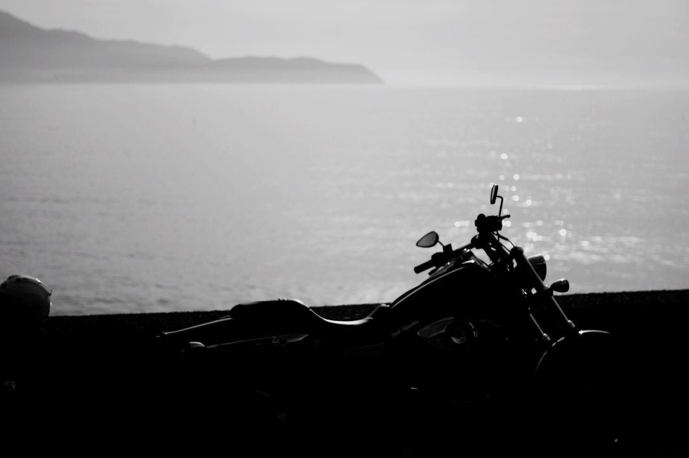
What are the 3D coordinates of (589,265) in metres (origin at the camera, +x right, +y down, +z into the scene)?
(19.94, 2.93, 62.44)

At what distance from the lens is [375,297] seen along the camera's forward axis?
5056cm

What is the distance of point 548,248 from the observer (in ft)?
219

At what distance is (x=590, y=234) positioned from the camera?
73634 mm

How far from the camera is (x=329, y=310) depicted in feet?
23.2

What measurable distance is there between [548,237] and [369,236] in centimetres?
1648

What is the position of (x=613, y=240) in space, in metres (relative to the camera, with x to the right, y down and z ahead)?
(25.16, 1.07, 71.62)

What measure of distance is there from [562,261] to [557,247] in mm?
5829

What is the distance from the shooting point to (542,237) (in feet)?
232

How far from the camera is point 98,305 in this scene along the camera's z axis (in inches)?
1913

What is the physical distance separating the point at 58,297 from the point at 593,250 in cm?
4467

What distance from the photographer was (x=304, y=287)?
5456cm

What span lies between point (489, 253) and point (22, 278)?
3.10 metres

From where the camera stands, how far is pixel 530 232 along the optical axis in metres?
72.4

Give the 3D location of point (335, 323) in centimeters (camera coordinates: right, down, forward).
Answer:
(-6, 60, 482)

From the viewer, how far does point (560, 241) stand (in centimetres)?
6936

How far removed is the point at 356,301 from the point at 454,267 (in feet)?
144
